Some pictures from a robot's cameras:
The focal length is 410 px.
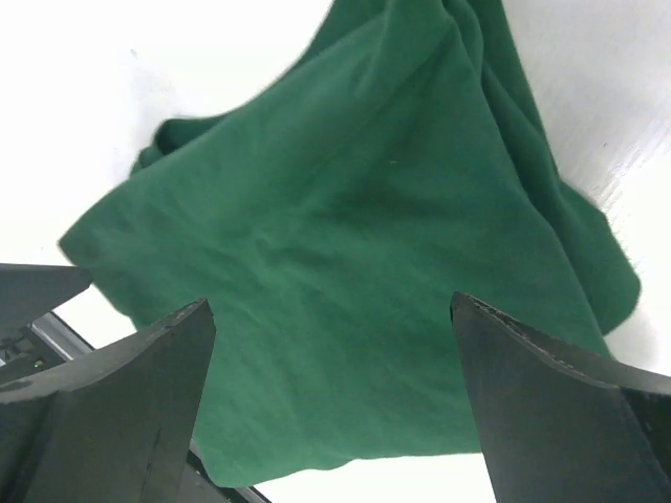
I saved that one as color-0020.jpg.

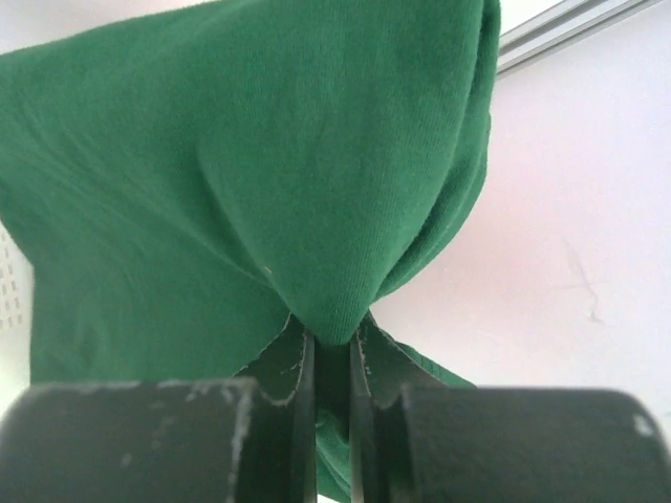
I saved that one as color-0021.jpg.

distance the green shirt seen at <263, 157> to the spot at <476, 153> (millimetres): 67
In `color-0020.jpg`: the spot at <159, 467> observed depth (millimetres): 103
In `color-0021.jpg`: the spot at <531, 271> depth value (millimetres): 418
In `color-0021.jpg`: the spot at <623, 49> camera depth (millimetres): 347
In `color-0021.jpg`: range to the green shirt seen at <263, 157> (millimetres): 124
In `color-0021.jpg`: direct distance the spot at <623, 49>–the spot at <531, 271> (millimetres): 211
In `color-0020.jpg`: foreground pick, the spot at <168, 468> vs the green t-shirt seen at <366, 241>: spot at <168, 468>
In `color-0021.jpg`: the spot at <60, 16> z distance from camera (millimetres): 283
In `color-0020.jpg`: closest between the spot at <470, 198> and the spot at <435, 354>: spot at <470, 198>
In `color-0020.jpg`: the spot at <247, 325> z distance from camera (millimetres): 246
